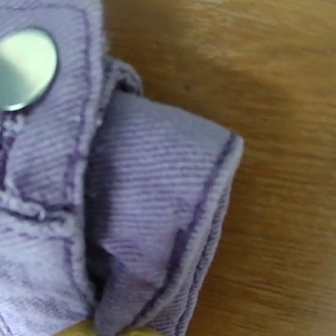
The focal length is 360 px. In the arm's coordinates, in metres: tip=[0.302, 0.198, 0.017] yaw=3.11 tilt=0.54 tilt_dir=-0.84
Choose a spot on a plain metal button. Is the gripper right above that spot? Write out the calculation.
Plain metal button: at (18, 69)
Going straight down, the gripper lands at: (126, 324)
Offset right in the picture: about -0.025 m
Offset up in the picture: about 0.069 m
Picture right, in the arm's axes = (cos(yaw), sin(yaw)) = (cos(3.11), sin(3.11)) = (-1.000, 0.032)
Picture up, in the arm's axes = (-sin(yaw), cos(yaw)) = (-0.032, -1.000)
Move = offset right * picture right + offset up * picture up = -0.025 * (-1.000, 0.032) + 0.069 * (-0.032, -1.000) = (0.023, -0.070) m
Goal = tip + move = (0.302, 0.198) + (0.023, -0.070) = (0.325, 0.128) m
Distance to move = sqrt(0.023^2 + (-0.070)^2) = 0.074 m
Lined up (within 0.02 m)? 0.074 >= 0.02, so no
